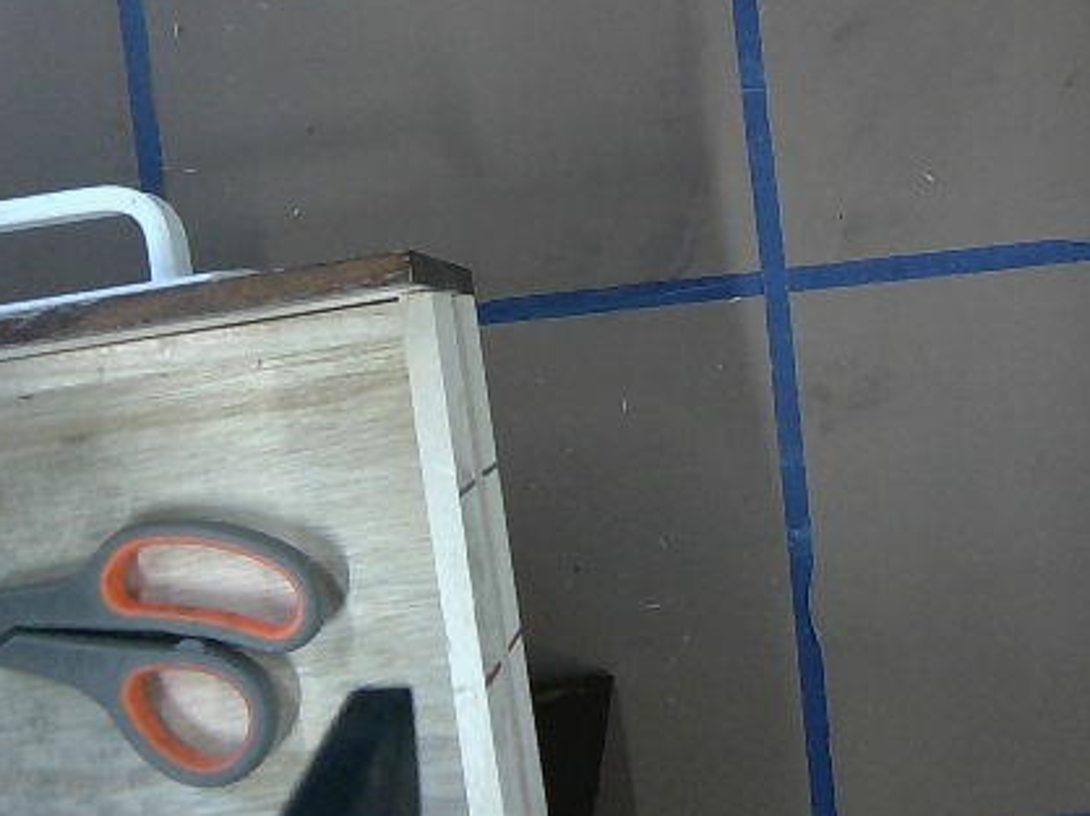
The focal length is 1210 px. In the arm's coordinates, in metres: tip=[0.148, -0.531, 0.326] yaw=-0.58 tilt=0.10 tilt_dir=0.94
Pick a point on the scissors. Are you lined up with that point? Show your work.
Scissors: pixel (103, 632)
Going straight down, the gripper lands at: (720, 404)
Offset right in the picture ~ -0.195 m
Offset up in the picture ~ -0.051 m
Picture right, in the arm's axes = (cos(yaw), sin(yaw)) = (cos(-0.58), sin(-0.58)) = (0.836, -0.548)
Picture up, in the arm's axes = (-sin(yaw), cos(yaw)) = (0.548, 0.836)
Move = offset right * picture right + offset up * picture up = -0.195 * (0.836, -0.548) + (-0.051) * (0.548, 0.836) = (-0.191, 0.064) m
Goal = tip + move = (0.148, -0.531) + (-0.191, 0.064) = (-0.043, -0.467) m
Length of the move = sqrt((-0.191)**2 + 0.064**2) = 0.201 m
Lined up (within 0.02 m)? 0.201 >= 0.02, so no
